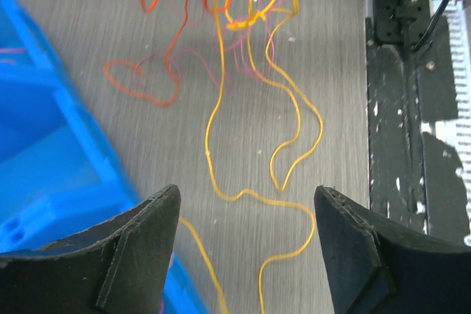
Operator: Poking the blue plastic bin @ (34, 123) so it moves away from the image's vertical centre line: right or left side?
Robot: right
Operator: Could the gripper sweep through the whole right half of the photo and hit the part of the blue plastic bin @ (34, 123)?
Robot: no
